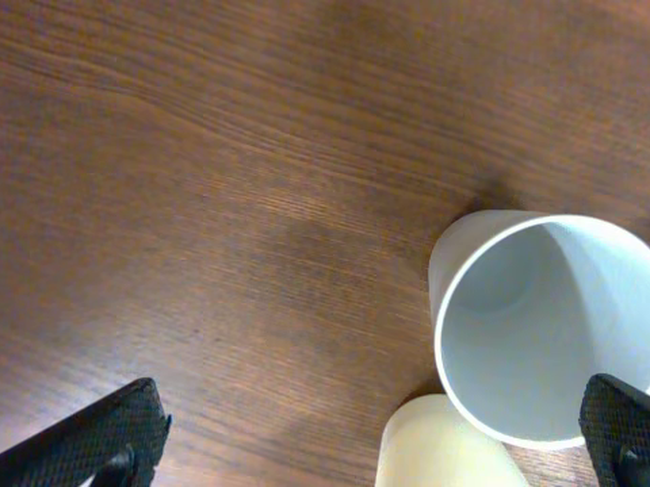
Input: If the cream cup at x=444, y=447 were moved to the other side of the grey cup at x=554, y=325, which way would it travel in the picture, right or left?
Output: Right.
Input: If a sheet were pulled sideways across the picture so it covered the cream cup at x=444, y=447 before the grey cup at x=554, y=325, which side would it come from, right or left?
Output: Left.
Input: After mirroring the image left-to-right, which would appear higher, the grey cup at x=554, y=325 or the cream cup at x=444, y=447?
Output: The grey cup.
